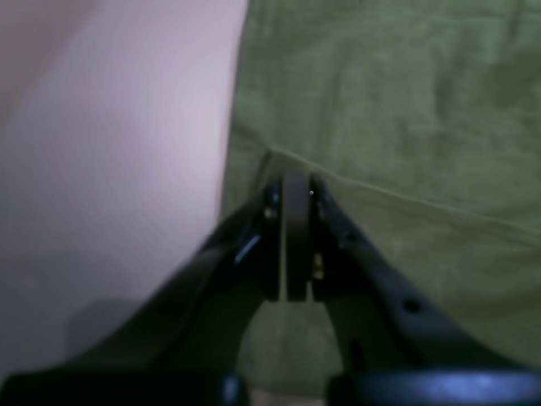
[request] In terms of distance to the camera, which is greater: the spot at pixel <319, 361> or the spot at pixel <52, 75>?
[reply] the spot at pixel <52, 75>
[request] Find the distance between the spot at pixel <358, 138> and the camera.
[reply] about 7 inches
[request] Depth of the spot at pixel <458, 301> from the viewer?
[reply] about 7 inches
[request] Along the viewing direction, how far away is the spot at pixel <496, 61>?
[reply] about 8 inches
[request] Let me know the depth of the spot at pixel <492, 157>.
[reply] about 7 inches
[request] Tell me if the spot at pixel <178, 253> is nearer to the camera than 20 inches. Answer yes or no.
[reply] yes
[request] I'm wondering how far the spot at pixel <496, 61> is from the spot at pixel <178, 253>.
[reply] about 10 inches
